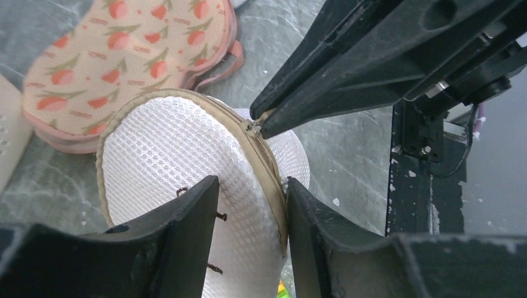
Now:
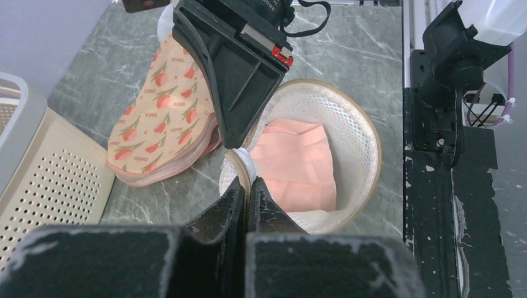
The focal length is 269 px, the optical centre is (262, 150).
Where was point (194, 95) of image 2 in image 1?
[164, 43]
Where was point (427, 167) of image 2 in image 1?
[410, 173]
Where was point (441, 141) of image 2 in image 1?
[427, 148]
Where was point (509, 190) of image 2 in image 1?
[473, 203]
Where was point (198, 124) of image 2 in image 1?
[169, 82]
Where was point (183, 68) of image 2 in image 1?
[151, 3]
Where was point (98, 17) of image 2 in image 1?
out of view
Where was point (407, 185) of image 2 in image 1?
[392, 188]
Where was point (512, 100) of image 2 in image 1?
[483, 119]
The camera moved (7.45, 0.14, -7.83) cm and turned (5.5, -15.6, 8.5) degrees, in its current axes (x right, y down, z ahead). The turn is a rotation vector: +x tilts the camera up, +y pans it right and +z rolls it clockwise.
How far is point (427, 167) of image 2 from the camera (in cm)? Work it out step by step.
Match in image 1: (410, 173)
Lens distortion: small
Corrected for the turn = (410, 173) rotated by (-5.5, 15.6, -8.5) degrees = (532, 174)
Disparity in x = 532 - 427 = 105 px
Pixels from centre = 532 - 262 = 270 px
Depth = (focal length * move right - pixels from centre * move ahead) / disparity = (269 * 7.45 - 270 * (-7.83)) / 105 = (2004.05 - (-2114.1)) / 105 = 4118.15 / 105 = 39.2 cm
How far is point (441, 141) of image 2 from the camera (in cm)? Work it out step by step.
Match in image 1: (427, 148)
Lens distortion: small
Corrected for the turn = (427, 148) rotated by (-5.5, 15.6, -8.5) degrees = (550, 140)
Disparity in x = 550 - 441 = 109 px
Pixels from centre = 550 - 262 = 288 px
Depth = (focal length * move right - pixels from centre * move ahead) / disparity = (269 * 7.45 - 288 * (-7.83)) / 109 = (2004.05 - (-2255.04)) / 109 = 4259.09 / 109 = 39.1 cm
